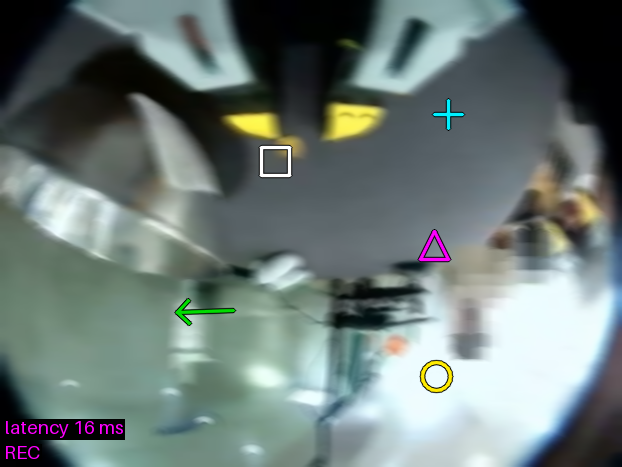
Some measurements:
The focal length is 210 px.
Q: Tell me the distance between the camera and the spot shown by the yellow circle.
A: about 2227 millimeters
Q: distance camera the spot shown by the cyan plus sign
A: about 90 millimeters
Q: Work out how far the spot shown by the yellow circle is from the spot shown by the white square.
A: about 3991 millimeters
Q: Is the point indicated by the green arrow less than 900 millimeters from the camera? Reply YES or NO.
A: YES
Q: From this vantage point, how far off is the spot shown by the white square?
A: about 152 millimeters
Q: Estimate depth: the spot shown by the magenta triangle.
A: about 312 millimeters
